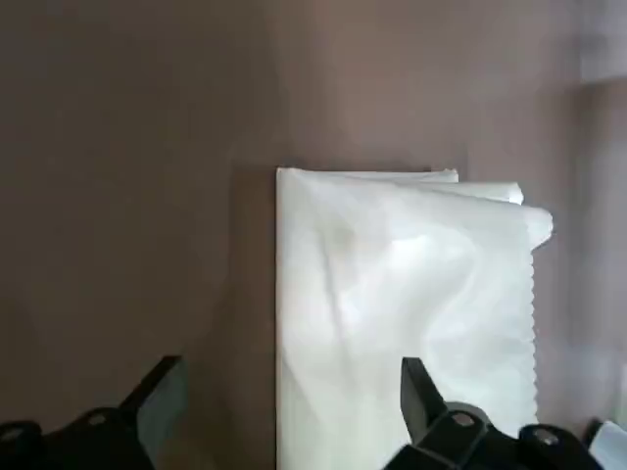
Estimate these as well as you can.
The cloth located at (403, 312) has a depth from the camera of 9 inches.
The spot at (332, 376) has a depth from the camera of 9 inches.
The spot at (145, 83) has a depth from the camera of 7 inches.
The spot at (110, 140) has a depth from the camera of 7 inches.
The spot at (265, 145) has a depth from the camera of 9 inches.
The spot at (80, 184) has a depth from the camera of 7 inches.
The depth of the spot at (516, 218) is 9 inches.
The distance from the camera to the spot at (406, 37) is 11 inches.
